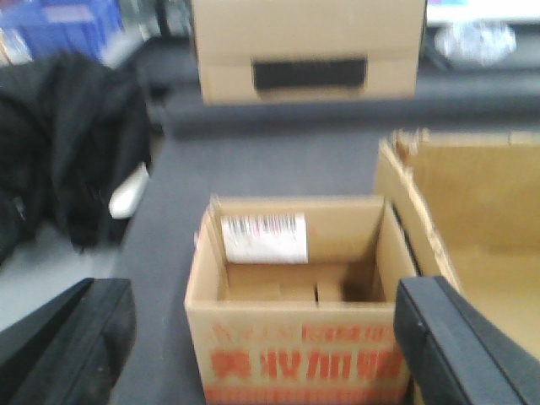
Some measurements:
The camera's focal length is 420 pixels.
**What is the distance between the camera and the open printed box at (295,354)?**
0.372 m

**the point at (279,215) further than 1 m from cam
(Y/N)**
N

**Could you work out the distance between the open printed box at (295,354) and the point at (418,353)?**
0.311 m

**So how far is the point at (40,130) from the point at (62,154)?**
0.105 m

